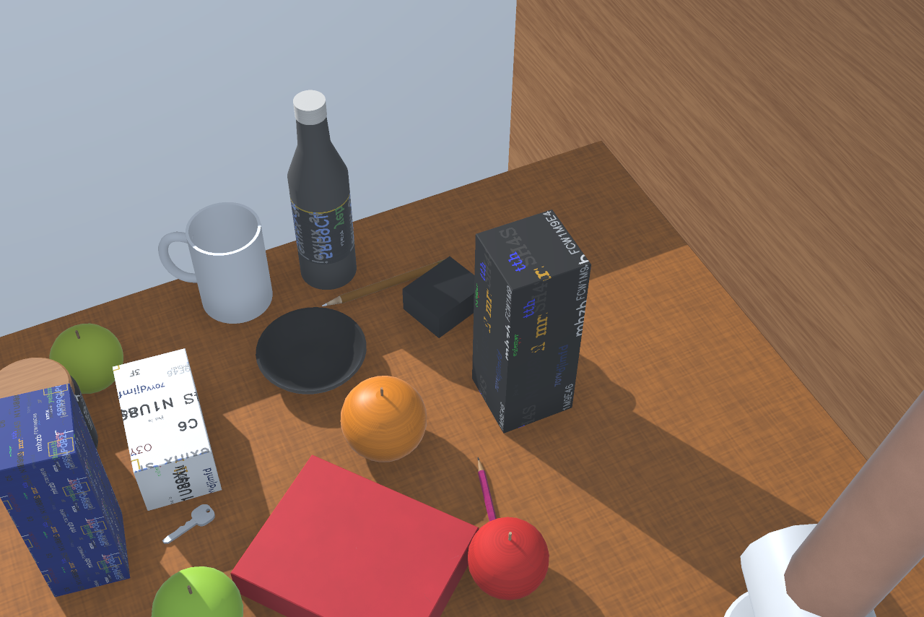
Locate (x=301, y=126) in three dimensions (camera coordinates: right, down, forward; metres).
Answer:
(-0.150, -0.170, 1.102)

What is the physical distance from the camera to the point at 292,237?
1.648 m

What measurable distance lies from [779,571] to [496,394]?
0.327 metres

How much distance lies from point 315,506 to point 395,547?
81 mm

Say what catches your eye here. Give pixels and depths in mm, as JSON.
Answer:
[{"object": "bowl", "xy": [311, 350], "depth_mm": 1191}, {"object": "block", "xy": [441, 297], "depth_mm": 1202}]

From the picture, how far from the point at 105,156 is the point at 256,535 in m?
0.599

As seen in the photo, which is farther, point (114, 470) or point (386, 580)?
point (114, 470)

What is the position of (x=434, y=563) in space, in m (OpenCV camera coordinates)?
(-0.024, 0.216, 1.002)

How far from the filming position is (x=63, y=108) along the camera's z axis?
133.8 cm

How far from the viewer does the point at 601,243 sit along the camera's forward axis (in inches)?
51.05

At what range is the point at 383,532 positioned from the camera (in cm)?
102.1

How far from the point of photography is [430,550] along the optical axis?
3.313 feet

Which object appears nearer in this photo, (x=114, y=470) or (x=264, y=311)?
(x=114, y=470)

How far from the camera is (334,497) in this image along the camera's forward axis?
41.08 inches

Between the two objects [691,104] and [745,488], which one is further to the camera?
[691,104]

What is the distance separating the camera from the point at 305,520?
1028 millimetres

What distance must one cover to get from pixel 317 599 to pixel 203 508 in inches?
6.25

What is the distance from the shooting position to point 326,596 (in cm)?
98.2
